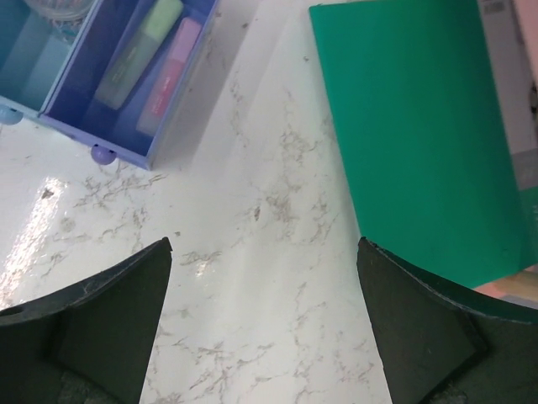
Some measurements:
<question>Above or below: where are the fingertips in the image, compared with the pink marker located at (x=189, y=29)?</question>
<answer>below</answer>
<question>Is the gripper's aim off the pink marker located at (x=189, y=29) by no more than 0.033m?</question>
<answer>no</answer>
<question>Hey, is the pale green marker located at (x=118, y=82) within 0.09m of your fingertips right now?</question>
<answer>no</answer>
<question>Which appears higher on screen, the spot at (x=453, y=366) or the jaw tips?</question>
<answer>the jaw tips</answer>
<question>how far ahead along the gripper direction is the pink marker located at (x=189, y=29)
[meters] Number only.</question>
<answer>0.237</answer>
